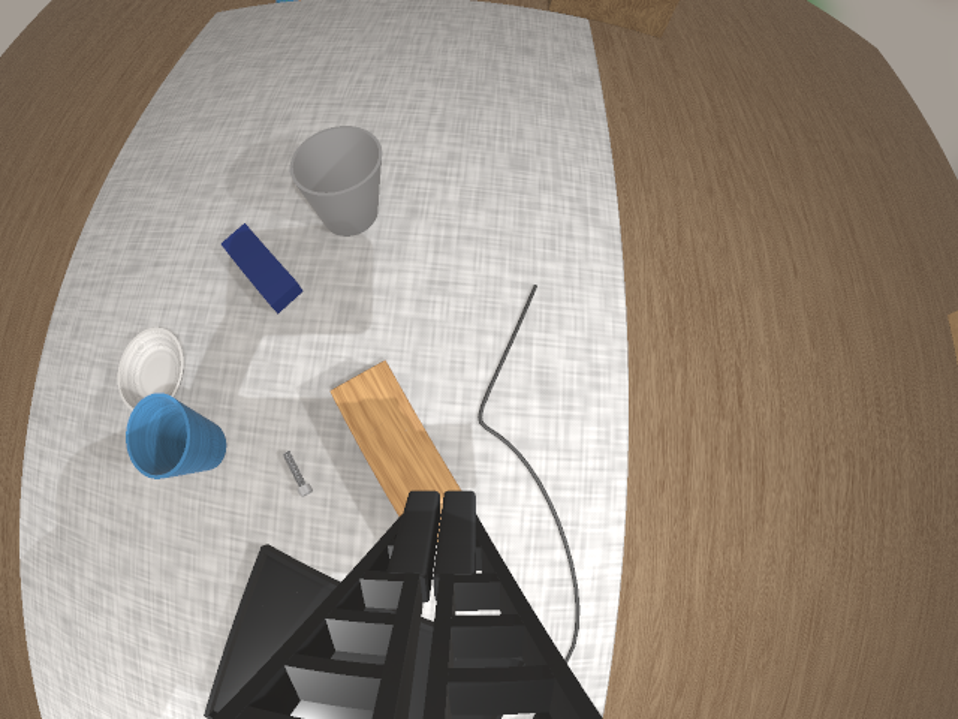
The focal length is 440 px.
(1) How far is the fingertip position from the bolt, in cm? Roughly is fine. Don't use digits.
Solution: twenty-eight centimetres
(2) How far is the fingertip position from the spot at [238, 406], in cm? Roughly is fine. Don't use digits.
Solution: thirty-three centimetres
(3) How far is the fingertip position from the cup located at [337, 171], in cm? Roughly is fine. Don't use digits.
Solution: thirty-nine centimetres
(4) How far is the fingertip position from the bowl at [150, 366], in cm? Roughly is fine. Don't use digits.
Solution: forty-one centimetres
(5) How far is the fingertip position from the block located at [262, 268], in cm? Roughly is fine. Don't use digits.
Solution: thirty-five centimetres
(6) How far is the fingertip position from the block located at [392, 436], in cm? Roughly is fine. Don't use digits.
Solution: twenty-three centimetres
